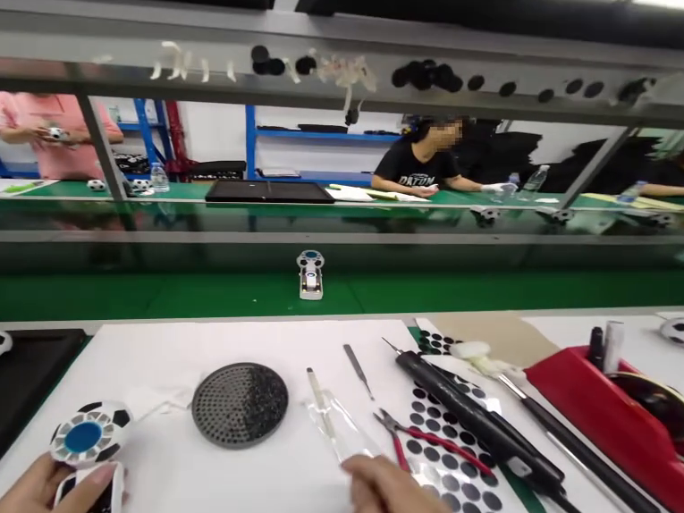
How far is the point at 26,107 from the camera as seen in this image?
88.4 cm

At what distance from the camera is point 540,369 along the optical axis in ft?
1.558

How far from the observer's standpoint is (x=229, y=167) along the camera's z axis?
275.9 centimetres

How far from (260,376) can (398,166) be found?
1.515m

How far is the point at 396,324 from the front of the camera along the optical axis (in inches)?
21.20

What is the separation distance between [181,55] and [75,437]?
466 mm

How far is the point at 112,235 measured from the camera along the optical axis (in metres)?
1.198

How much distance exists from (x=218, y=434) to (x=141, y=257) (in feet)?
4.454

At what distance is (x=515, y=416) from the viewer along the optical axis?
1.376ft

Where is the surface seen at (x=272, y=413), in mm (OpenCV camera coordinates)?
(-84, 249, 332)

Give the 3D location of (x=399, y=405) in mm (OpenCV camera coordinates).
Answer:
(71, 256, 392)

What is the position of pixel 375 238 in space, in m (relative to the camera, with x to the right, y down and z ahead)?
(0.150, -0.113, 1.367)

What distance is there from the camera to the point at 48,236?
1.099m

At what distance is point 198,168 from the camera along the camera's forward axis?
2.849m

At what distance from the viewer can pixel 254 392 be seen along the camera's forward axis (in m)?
0.351
